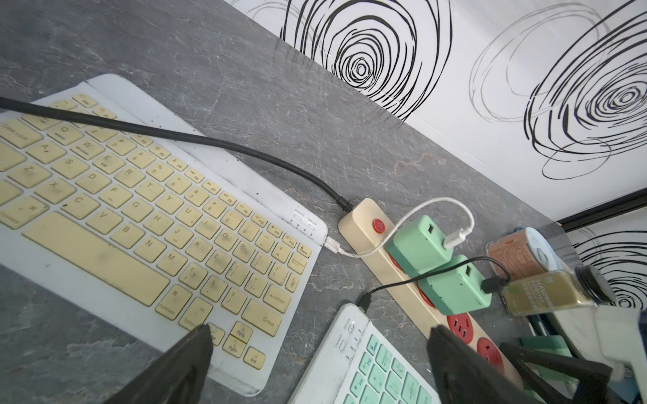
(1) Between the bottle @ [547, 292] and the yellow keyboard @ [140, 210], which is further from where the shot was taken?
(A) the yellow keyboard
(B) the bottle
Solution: (B)
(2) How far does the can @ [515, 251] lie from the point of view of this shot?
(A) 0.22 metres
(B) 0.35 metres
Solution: (B)
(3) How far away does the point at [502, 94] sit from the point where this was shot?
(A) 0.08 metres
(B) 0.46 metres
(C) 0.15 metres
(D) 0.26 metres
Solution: (B)
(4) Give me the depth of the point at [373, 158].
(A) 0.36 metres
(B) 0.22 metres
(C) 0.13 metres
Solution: (A)
